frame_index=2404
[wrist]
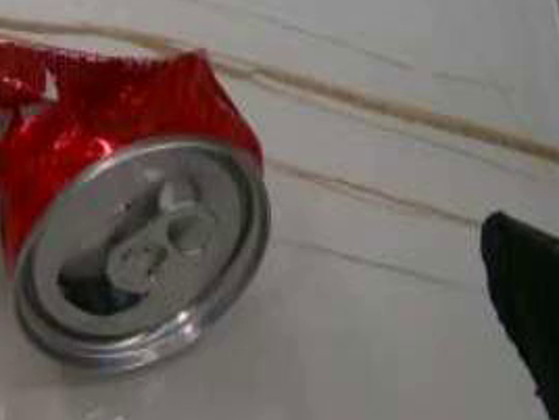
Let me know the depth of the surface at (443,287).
approximately 18.9 centimeters
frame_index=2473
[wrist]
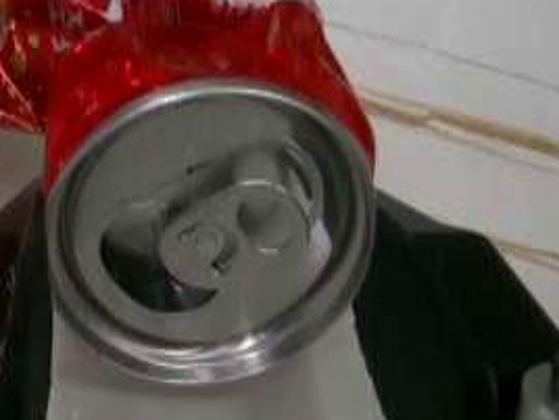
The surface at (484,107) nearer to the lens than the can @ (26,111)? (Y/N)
N
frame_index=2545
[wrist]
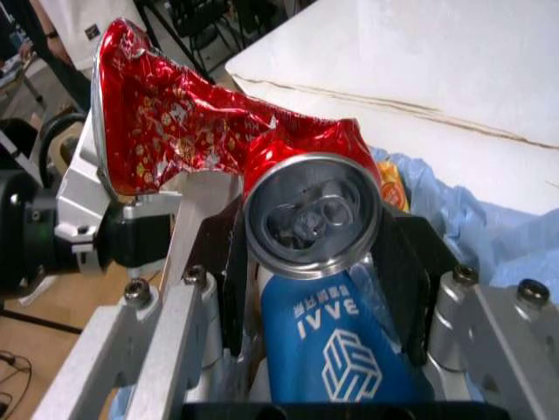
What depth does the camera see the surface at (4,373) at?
approximately 157.2 centimeters
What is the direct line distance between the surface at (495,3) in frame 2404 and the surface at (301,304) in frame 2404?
approximately 13.9 centimeters
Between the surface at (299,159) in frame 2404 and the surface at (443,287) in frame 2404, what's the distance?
approximately 4.5 centimeters
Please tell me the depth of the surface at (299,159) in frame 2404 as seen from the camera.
approximately 19.4 centimeters
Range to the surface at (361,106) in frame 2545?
approximately 46.0 centimeters
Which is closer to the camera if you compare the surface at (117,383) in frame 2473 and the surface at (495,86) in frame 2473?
the surface at (117,383) in frame 2473
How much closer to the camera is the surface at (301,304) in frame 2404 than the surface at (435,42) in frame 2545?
31.6 centimeters
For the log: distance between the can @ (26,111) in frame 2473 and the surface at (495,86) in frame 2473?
approximately 12.6 centimeters
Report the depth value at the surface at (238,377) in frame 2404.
approximately 15.4 centimeters
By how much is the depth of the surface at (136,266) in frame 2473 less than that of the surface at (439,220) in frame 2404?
8.8 centimeters
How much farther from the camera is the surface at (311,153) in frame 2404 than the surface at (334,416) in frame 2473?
7.0 centimeters
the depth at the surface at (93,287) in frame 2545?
approximately 166.6 centimeters
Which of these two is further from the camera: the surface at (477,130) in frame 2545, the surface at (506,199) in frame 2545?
the surface at (477,130) in frame 2545
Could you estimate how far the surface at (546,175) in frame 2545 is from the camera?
approximately 28.7 centimeters
